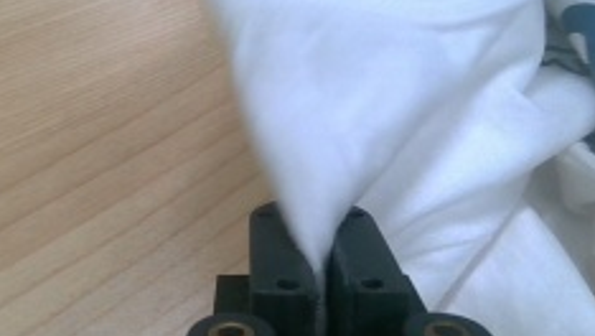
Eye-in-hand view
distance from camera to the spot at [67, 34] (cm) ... 18.2
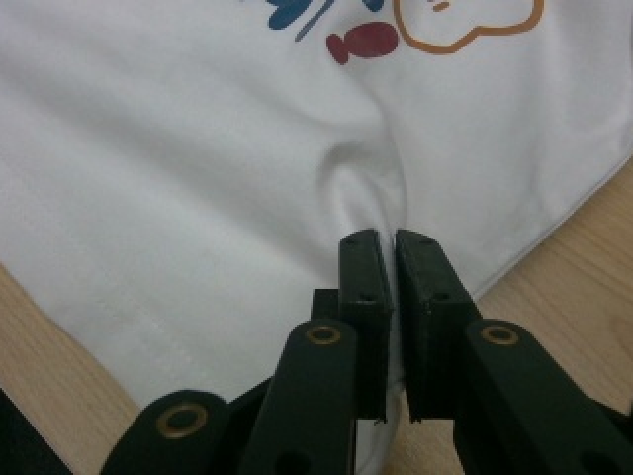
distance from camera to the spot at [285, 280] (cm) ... 10.9
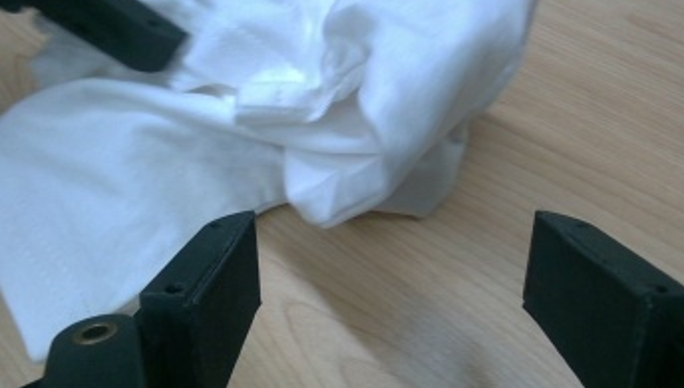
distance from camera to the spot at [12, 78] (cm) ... 24.4
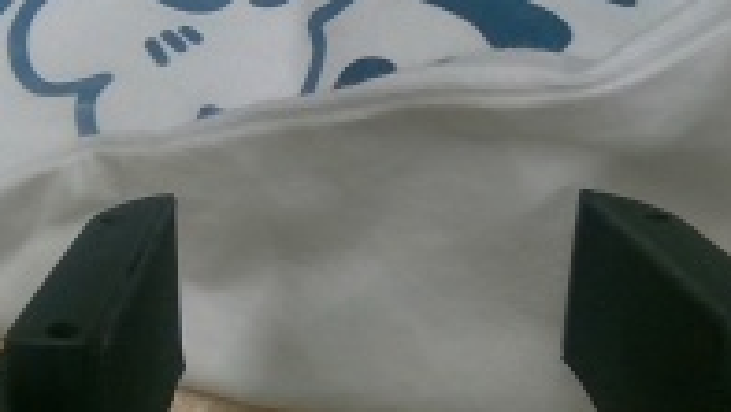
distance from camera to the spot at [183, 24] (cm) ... 17.2
